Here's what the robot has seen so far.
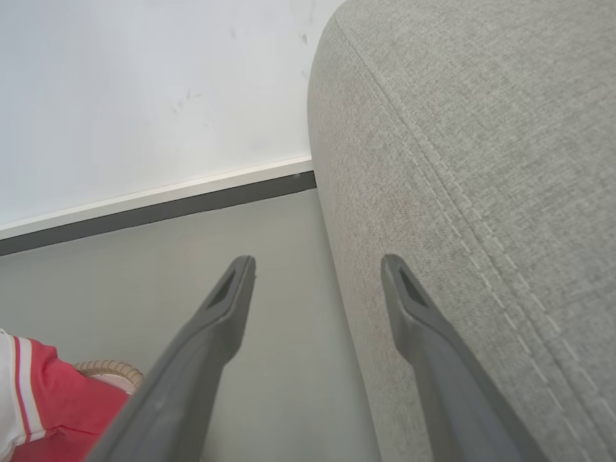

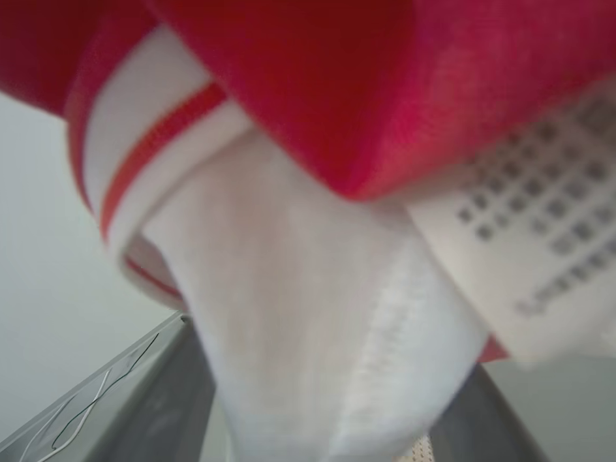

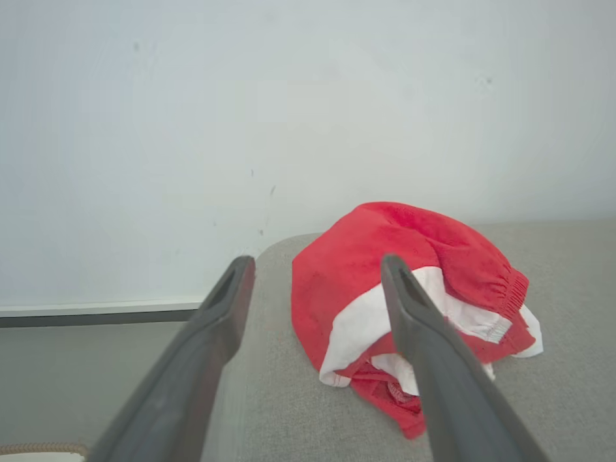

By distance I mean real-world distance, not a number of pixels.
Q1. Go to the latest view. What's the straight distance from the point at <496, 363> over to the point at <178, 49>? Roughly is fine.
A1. 57 cm

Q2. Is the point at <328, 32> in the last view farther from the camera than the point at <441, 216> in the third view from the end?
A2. Yep

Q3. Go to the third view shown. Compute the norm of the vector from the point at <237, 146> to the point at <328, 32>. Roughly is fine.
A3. 22 cm

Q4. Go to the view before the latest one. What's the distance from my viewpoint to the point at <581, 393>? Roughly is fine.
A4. 45 cm

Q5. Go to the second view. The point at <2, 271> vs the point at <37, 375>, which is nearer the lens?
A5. The point at <2, 271>

